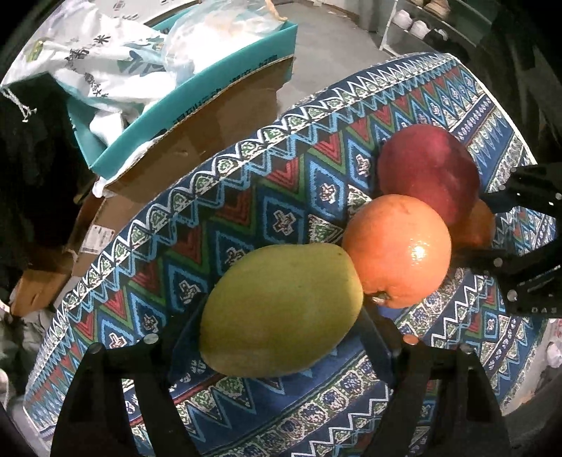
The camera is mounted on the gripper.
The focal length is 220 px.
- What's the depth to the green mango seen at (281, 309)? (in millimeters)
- Around 73 mm.
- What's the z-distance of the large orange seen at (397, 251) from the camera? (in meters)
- Around 0.083 m.
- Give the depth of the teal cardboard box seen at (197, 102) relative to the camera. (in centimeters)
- Around 21.4 cm.
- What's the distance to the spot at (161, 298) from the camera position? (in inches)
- Around 4.6 in.
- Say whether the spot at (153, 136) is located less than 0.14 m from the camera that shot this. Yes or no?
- No.
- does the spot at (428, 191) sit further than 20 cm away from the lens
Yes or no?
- No.
